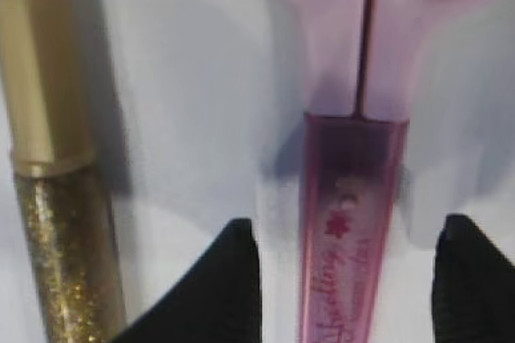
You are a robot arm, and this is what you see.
the pink scissors located at (365, 125) separation from fingertips	2.2cm.
